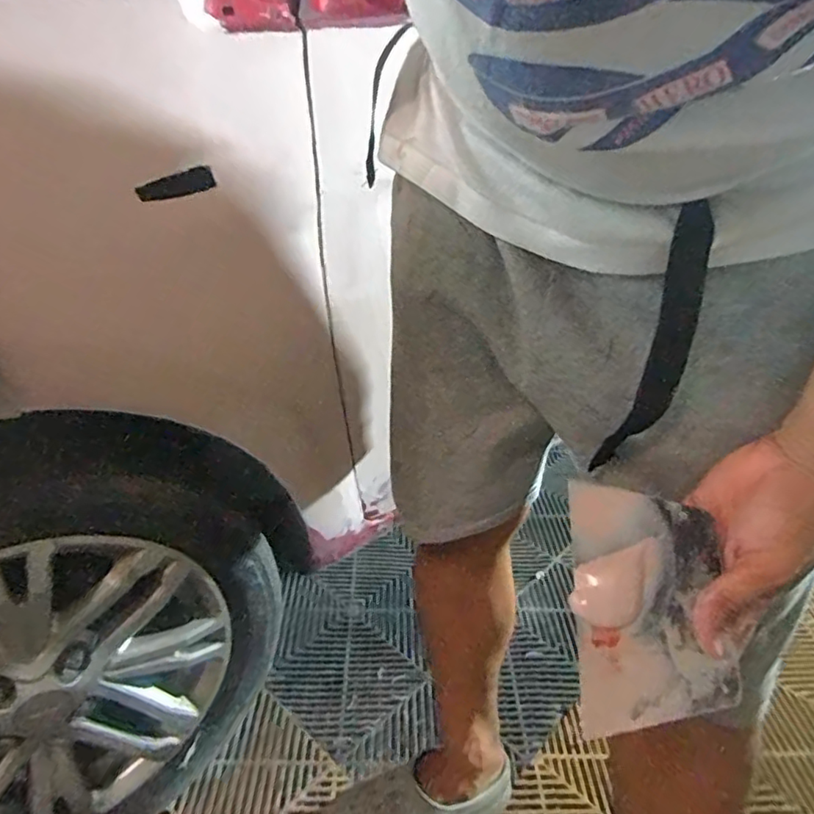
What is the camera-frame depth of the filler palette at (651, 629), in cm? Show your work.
Edge pixels: (587, 481), (606, 738)
Physical size parallel to the image plane ≈ 16.0 cm
Size in the image = sqrt((606 - 587)^2 + (738 - 481)^2) = 258 px
Focal length ≈ 580 px
Distance from the camera = focal length * physical size / size in the image = 580 * 16.0 / 258 = 36.0 cm
